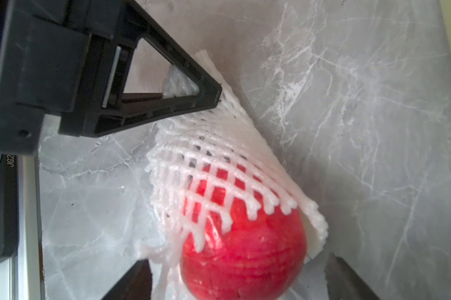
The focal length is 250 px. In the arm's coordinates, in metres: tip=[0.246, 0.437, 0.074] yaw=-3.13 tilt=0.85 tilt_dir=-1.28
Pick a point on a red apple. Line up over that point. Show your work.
Red apple: pixel (246, 266)
Spot straight below the gripper: (241, 271)
Gap right in the image ≈ 0.002 m
Gap up in the image ≈ 0.001 m
Image right, in the arm's axes = (cos(yaw), sin(yaw)) = (cos(-3.13), sin(-3.13)) = (-1.000, -0.012)
Image up, in the arm's axes = (-sin(yaw), cos(yaw)) = (0.012, -1.000)
Move = gap right * image right + gap up * image up = 0.002 * (-1.000, -0.012) + 0.001 * (0.012, -1.000) = (-0.002, -0.001) m
Goal = tip + move = (0.246, 0.437) + (-0.002, -0.001) = (0.244, 0.436) m
Distance to move = sqrt((-0.002)^2 + (-0.001)^2) = 0.002 m
Already lined up (within 0.02 m)? 0.002 < 0.02, so yes
